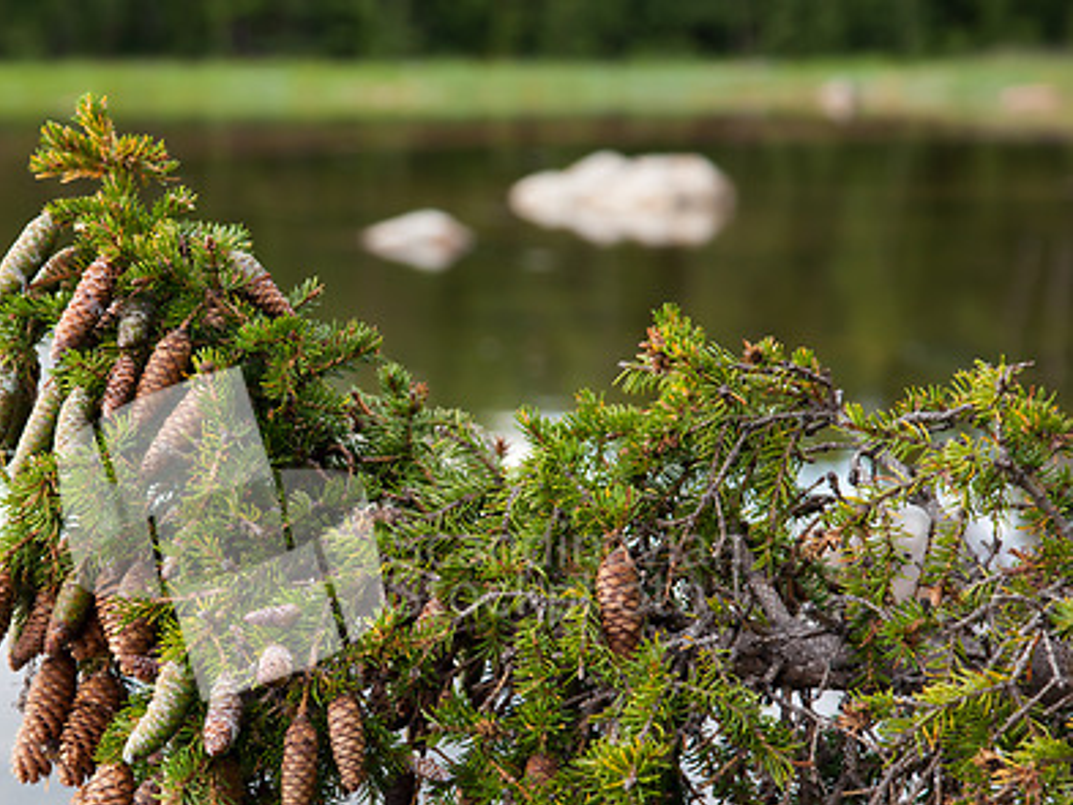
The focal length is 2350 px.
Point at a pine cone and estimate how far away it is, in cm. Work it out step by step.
Pixel: (45, 719)
Endpoints: (25, 781), (64, 656)
Size in the image = √((64 − 25)² + (781 − 656)²) = 131 px
Actual size ≈ 7.5 cm
Depth = focal length × actual size ÷ size in the image = 2350 × 7.5 ÷ 131 = 134.5 cm
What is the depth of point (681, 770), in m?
1.291
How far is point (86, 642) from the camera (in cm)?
134.8
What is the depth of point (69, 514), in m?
1.319
